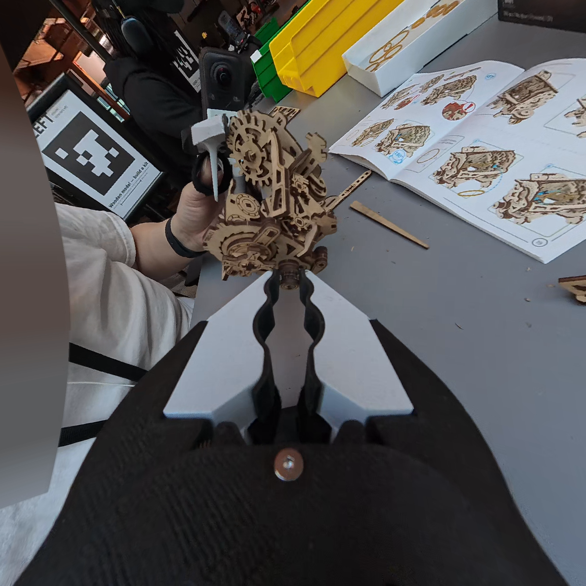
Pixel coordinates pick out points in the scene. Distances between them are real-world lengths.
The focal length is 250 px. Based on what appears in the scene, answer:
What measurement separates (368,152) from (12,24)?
5.887 m

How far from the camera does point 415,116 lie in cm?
25.3

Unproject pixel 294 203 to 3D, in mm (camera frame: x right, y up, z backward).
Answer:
(1, 51, -139)

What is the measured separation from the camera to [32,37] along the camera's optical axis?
345.6 cm

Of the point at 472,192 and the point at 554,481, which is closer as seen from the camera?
the point at 554,481

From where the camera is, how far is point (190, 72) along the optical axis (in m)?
1.316

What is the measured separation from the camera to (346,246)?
9.22 inches

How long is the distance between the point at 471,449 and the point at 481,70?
338 millimetres

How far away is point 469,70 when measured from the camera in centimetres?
24.5

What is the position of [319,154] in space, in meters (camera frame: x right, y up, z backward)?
(0.017, 0.088, -0.157)

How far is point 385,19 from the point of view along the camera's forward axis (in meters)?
0.411

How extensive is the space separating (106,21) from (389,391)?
1376 mm

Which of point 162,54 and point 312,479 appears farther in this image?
point 162,54

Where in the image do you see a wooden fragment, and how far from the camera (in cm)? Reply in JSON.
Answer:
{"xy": [575, 287], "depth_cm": 11.9}

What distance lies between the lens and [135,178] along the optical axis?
2.540 ft

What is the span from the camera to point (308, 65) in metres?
0.451

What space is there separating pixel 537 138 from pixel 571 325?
0.143 metres

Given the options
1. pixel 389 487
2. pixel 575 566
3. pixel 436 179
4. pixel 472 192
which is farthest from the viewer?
pixel 436 179
